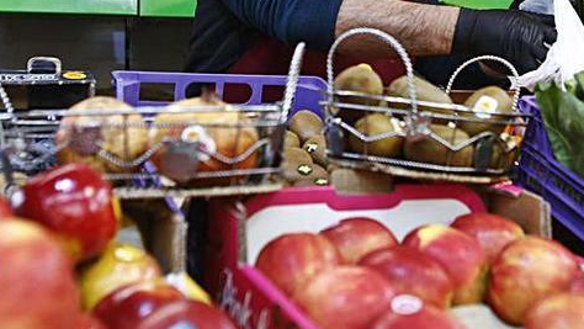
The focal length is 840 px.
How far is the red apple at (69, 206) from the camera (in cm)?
93.8
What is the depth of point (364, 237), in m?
1.204
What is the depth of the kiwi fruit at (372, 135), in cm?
133.6
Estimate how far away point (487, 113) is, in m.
1.396
